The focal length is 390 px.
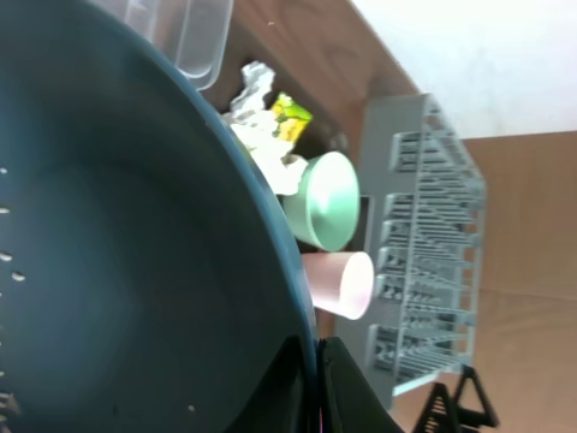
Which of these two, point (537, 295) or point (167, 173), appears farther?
point (537, 295)

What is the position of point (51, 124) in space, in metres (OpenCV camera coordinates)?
(-0.078, -0.030, 0.131)

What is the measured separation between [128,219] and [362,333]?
46.9 centimetres

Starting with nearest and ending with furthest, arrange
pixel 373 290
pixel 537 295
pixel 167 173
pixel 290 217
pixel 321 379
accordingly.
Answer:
pixel 321 379 < pixel 167 173 < pixel 290 217 < pixel 373 290 < pixel 537 295

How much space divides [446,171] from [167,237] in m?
0.700

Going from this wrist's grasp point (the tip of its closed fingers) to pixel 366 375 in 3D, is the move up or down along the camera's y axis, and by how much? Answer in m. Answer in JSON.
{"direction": "down", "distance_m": 0.185}

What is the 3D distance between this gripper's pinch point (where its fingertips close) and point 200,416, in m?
0.059

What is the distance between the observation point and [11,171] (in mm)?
145

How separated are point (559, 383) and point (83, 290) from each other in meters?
1.017

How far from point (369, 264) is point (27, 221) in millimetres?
374

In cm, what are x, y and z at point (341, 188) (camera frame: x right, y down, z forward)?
(7.0, -3.7, 50.7)

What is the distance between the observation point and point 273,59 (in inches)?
17.14

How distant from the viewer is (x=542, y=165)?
909 mm

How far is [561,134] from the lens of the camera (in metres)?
0.895

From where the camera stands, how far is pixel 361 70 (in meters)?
0.608

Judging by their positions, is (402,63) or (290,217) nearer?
(290,217)

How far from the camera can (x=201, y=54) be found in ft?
0.792

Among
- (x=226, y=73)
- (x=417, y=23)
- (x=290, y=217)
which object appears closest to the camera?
(x=226, y=73)

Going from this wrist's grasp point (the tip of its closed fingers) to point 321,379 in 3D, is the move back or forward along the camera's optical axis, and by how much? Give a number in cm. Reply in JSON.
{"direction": "back", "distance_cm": 2.0}

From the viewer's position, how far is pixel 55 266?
0.483ft

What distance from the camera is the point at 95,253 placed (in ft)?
0.467

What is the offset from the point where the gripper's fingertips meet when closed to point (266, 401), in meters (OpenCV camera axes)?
(-0.007, -0.004, -0.032)

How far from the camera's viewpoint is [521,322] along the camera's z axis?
88.9 cm

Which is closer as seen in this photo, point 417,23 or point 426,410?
point 426,410

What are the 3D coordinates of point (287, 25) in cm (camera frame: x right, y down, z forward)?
(0.0, -22.5, 45.9)

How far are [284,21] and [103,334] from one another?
417 mm
